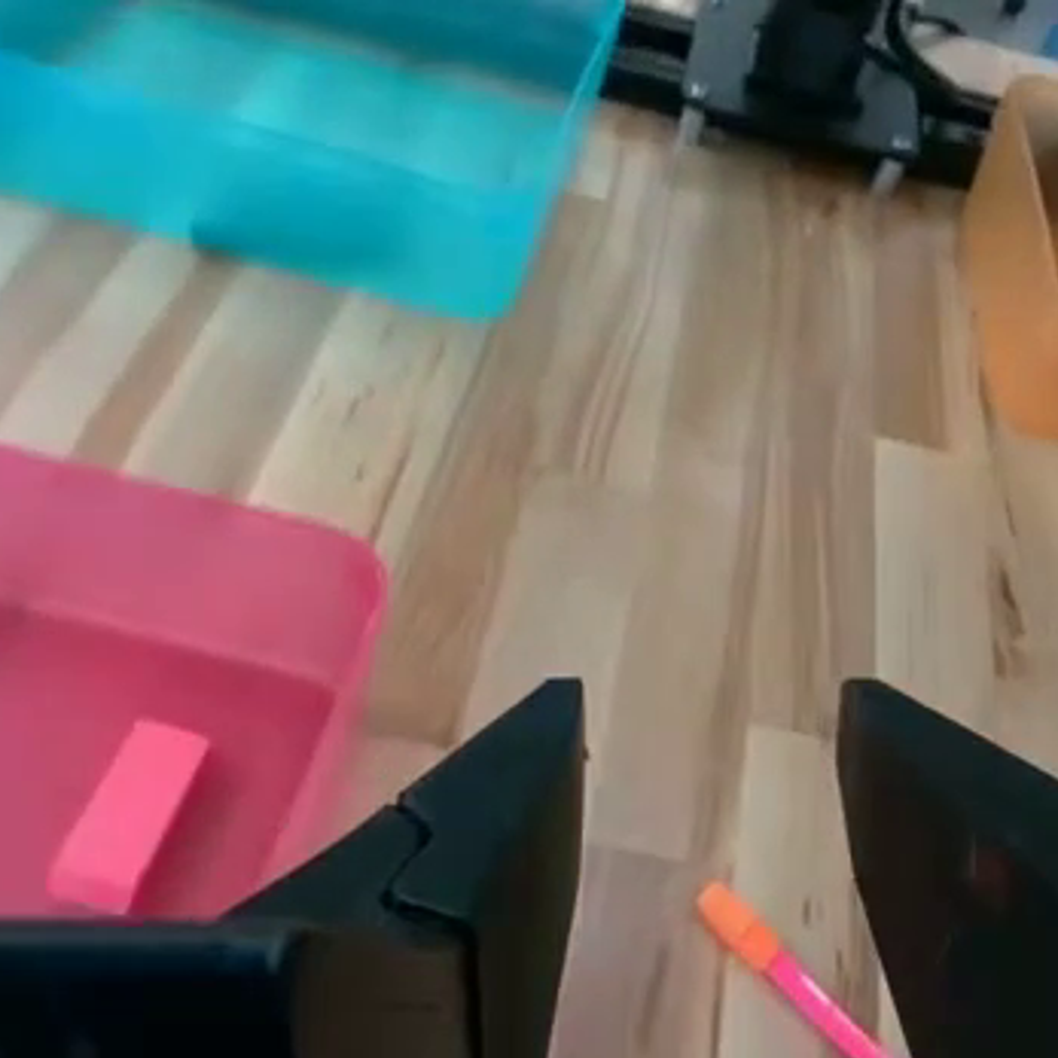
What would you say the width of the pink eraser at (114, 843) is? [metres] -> 0.022 metres
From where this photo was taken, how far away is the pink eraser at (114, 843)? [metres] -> 0.256 metres
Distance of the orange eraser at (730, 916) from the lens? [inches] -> 10.8 inches
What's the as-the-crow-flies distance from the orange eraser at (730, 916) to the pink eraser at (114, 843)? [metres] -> 0.165 metres
